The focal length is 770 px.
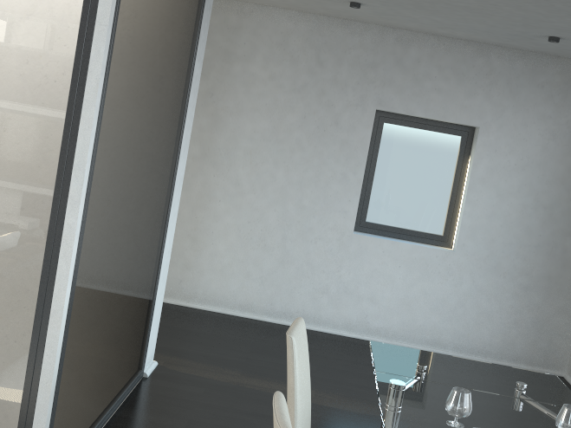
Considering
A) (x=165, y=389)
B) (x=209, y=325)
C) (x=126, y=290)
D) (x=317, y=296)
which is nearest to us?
(x=126, y=290)

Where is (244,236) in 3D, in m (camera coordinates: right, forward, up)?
(-0.36, 6.76, -0.19)

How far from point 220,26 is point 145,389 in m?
3.28

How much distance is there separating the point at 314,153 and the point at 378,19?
1.26 meters

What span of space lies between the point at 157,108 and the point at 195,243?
294cm

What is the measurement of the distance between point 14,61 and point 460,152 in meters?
4.61

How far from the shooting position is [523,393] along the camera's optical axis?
340 cm

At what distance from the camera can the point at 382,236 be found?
689 centimetres

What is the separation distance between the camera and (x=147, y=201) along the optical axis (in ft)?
13.6

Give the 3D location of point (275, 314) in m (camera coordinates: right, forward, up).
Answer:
(-0.09, 6.82, -0.88)

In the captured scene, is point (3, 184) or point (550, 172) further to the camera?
point (550, 172)

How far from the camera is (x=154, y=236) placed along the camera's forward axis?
14.7 feet

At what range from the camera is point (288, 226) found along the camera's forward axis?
6.73 metres

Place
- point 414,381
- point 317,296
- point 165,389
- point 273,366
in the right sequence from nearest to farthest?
point 414,381 < point 165,389 < point 273,366 < point 317,296

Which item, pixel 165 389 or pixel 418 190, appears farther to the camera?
pixel 418 190

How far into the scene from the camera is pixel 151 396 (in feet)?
15.2

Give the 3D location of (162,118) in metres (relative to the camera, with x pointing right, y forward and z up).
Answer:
(-0.66, 4.12, 0.51)

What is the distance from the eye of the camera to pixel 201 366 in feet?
17.4

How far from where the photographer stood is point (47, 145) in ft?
9.77

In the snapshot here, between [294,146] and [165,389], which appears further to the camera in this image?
[294,146]

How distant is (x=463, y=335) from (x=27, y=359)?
4.50m

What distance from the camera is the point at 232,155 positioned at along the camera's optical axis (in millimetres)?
6695

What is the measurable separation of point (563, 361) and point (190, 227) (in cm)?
347
